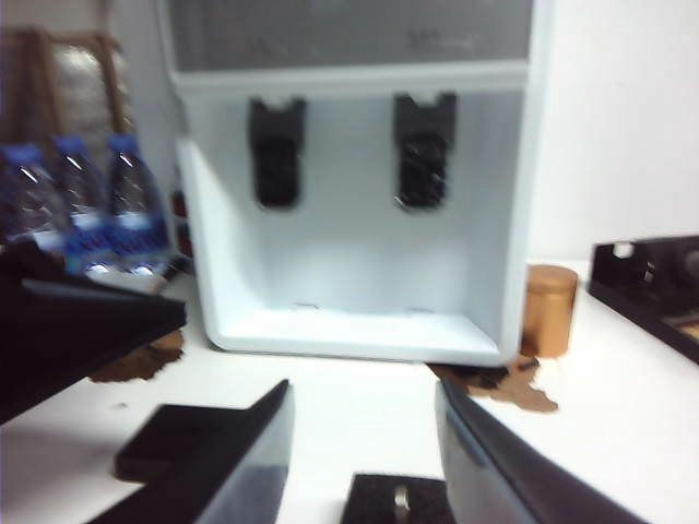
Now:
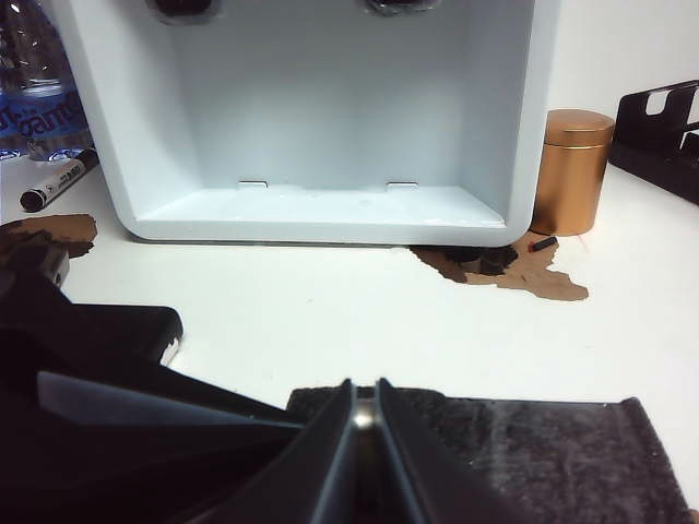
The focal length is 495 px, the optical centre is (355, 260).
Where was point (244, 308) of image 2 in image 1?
[303, 410]
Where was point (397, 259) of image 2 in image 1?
[416, 372]
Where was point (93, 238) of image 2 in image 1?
[181, 345]
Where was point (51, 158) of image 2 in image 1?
[134, 271]
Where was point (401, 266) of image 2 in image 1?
[419, 379]
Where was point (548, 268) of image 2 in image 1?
[530, 385]
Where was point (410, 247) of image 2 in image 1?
[426, 363]
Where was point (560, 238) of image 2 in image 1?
[541, 360]
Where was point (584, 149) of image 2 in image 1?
[557, 296]
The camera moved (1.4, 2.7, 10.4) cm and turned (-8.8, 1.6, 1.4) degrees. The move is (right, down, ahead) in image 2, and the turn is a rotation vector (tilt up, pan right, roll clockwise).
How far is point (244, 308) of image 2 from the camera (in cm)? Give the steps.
Same point in image 1: (303, 410)
Lens distortion: small
With the camera's turn undone = (303, 410) rotated by (8.8, -1.6, -1.4) degrees = (294, 332)
Disparity in x = 294 − 244 = 50 px
Pixels from centre = 294 − 355 = -61 px
Depth = (focal length × move right − pixels from centre × move ahead) / disparity = (495 × 1.4 − (-61) × 10.4) / 50 = (693 − (-634.4)) / 50 = 1327.4 / 50 = 26.5 cm
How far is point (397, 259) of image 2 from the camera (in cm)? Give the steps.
Same point in image 1: (416, 372)
Lens distortion: small
With the camera's turn undone = (416, 372) rotated by (8.8, -1.6, -1.4) degrees = (403, 293)
Disparity in y = 293 − 259 = 34 px
Pixels from centre = 293 − 260 = 33 px
Depth = (focal length × move down − pixels from centre × move ahead) / disparity = (495 × 2.7 − 33 × 10.4) / 34 = (1336.5 − 343.2) / 34 = 993.3 / 34 = 29.2 cm
